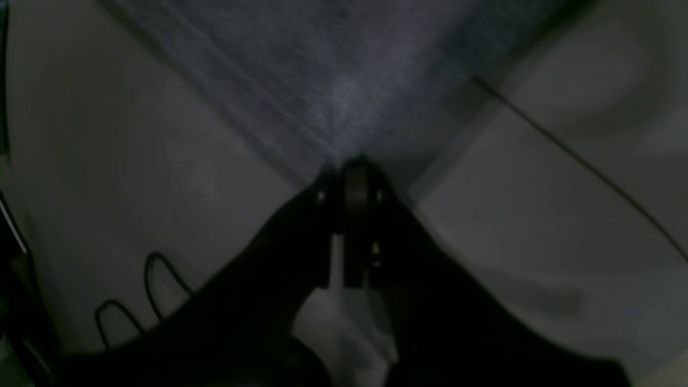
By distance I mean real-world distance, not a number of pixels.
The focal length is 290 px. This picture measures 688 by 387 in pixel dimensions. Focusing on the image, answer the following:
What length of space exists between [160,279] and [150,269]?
1.3cm

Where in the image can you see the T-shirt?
(333, 70)

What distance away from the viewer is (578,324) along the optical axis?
0.328 feet

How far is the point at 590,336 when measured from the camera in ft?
0.326

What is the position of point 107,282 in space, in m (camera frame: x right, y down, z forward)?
(-0.242, 0.086, 0.288)

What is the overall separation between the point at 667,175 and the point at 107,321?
0.474m

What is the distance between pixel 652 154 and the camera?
7.7 cm

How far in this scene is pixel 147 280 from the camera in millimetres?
239

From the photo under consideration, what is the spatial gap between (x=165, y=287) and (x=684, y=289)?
283 mm

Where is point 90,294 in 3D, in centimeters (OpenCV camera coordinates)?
(-30.0, 11.3, 33.3)

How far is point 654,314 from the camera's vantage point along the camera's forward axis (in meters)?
0.087

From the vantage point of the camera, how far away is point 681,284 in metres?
0.081

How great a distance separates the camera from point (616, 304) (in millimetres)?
92

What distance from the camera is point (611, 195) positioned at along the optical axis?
0.273 ft
